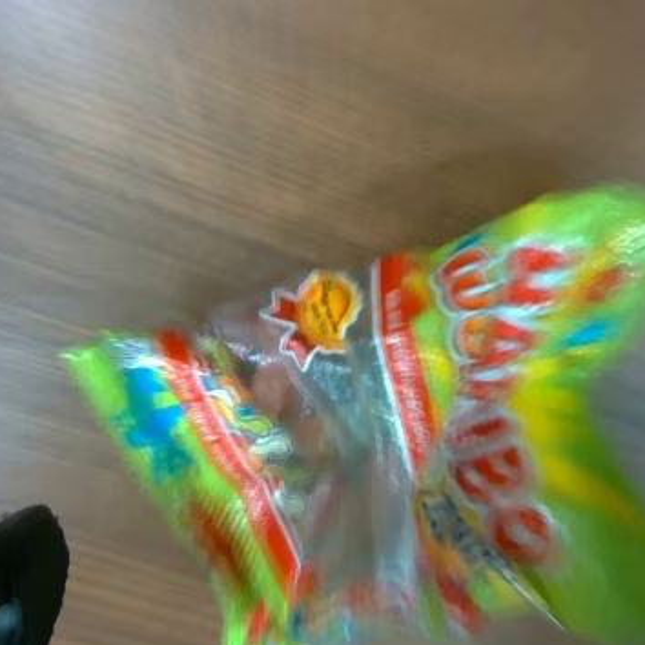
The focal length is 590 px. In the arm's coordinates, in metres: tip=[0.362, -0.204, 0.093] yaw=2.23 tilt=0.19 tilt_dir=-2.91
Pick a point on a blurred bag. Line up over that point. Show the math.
Blurred bag: at (409, 419)
Going straight down, the gripper lands at: (350, 380)
Offset right in the image ≈ 0.016 m
Offset up in the image ≈ -0.011 m
Image right, in the arm's axes = (cos(yaw), sin(yaw)) = (cos(2.23), sin(2.23)) = (-0.612, 0.790)
Image up, in the arm's axes = (-sin(yaw), cos(yaw)) = (-0.790, -0.612)
Move = offset right * image right + offset up * image up = 0.016 * (-0.612, 0.790) + (-0.011) * (-0.790, -0.612) = (-0.001, 0.019) m
Target = tip + move = (0.362, -0.204) + (-0.001, 0.019) = (0.361, -0.185) m
Length of the move = sqrt((-0.001)^2 + 0.019^2) = 0.019 m
Lined up to begin with (within 0.02 m)? 0.019 < 0.02, so yes
